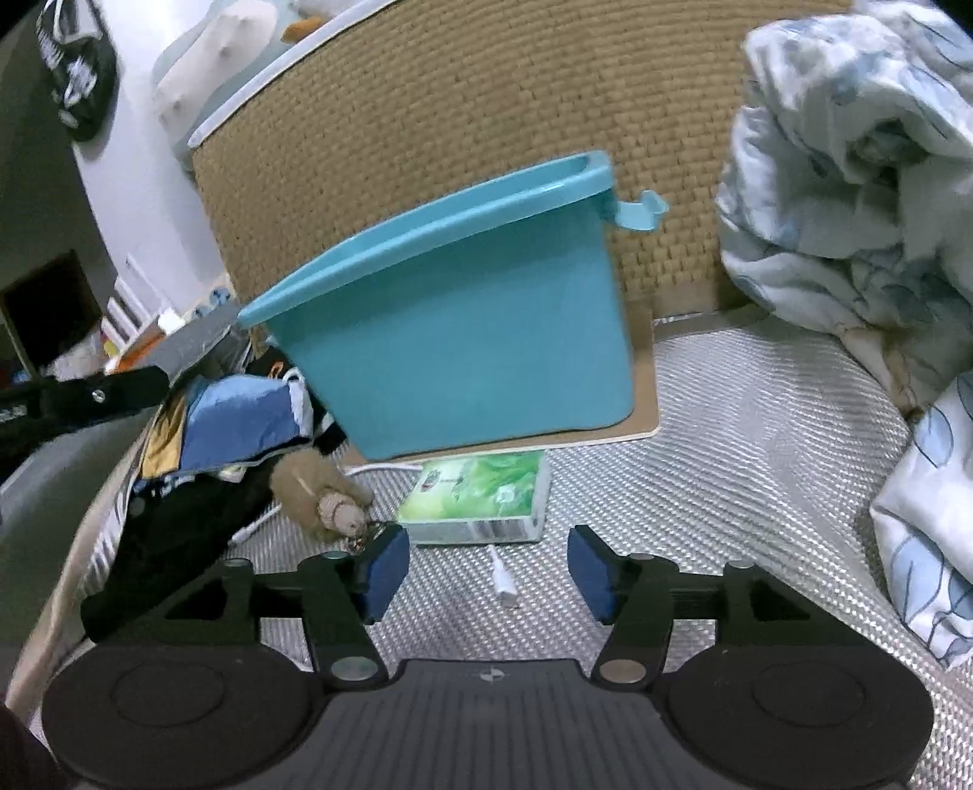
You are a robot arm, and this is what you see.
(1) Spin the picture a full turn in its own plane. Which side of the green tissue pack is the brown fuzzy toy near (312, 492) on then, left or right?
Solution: Left
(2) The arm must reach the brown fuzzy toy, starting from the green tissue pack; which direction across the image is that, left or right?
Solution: Left
